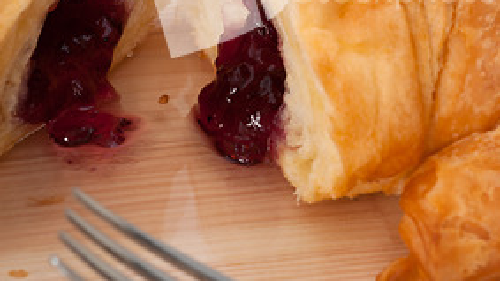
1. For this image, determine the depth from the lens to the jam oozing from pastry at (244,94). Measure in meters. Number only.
0.345
